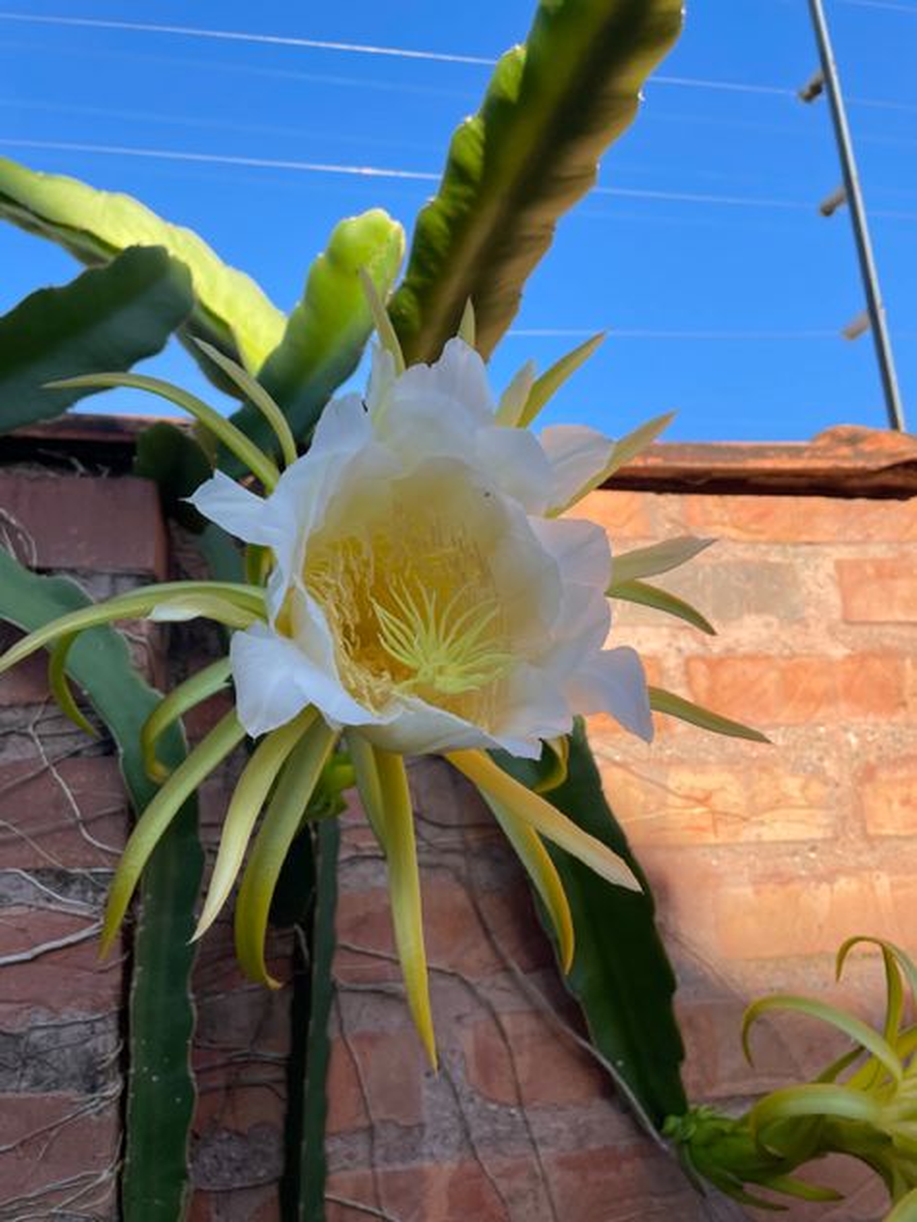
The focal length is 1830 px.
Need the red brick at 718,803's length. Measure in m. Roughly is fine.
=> Roughly 0.2 m
